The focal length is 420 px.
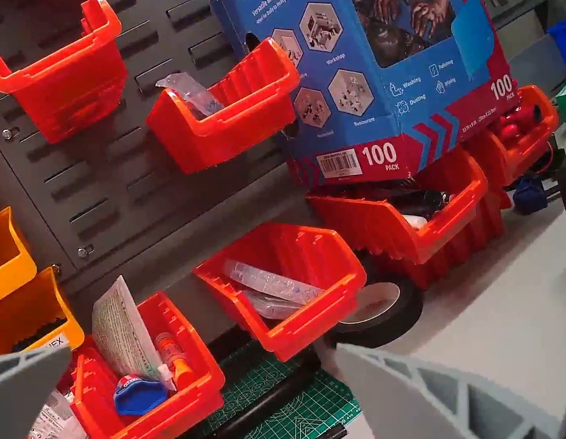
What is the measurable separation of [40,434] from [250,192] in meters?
0.34

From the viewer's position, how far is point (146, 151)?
44.9 cm

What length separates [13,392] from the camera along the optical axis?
0.07 metres

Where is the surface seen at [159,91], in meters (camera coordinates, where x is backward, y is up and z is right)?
(-0.454, 0.148, -0.135)

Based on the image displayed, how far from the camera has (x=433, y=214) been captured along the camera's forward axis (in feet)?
1.27

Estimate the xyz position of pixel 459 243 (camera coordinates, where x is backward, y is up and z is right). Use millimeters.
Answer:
(-501, -27, 205)

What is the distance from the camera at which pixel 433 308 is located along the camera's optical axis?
18.14 inches

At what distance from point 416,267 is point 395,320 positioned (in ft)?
0.25

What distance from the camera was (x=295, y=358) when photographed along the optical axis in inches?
18.28

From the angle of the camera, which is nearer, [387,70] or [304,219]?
[387,70]

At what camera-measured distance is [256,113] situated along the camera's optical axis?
0.34m

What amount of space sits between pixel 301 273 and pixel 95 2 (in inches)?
12.00

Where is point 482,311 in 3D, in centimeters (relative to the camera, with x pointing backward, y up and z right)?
(-41.6, -8.8, 19.6)

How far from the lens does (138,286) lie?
0.45 metres

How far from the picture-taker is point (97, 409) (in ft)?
0.91

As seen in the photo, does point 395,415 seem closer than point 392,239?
Yes

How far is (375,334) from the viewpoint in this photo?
43.9 cm

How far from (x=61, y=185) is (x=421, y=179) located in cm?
37.6

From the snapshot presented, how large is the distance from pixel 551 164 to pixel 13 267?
67.1 centimetres

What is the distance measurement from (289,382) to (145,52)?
396 millimetres

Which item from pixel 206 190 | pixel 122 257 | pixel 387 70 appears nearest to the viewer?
pixel 387 70

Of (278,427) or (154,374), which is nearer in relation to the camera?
(154,374)

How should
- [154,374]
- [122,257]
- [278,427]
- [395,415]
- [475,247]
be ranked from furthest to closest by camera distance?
1. [475,247]
2. [122,257]
3. [278,427]
4. [154,374]
5. [395,415]
